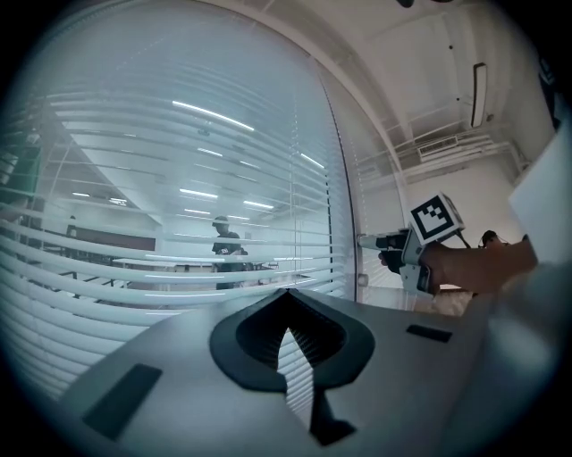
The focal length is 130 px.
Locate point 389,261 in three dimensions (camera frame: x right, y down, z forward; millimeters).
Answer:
(192, 64, 214)

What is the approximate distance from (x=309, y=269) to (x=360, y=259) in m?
0.168

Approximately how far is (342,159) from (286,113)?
20.1 centimetres

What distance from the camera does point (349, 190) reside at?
0.332 metres

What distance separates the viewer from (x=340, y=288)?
25.5 centimetres

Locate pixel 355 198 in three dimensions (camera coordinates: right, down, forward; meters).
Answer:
(0.185, -0.078, 0.338)

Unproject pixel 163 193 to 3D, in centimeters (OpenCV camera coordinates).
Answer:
(-13.1, -3.6, 11.1)

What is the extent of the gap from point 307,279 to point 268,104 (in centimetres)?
33.6

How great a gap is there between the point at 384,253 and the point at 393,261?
2.1 centimetres

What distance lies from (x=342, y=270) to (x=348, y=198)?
0.585ft

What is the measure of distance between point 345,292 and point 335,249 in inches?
3.95

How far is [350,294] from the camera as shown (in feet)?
0.887

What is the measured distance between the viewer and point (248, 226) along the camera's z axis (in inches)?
6.62

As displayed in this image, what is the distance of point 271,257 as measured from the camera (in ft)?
0.591

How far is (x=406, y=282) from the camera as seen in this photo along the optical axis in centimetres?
17.7

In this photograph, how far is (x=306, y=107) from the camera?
0.292 metres

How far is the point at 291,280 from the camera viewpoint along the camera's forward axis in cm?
19.2

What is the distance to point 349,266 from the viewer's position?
11.11 inches
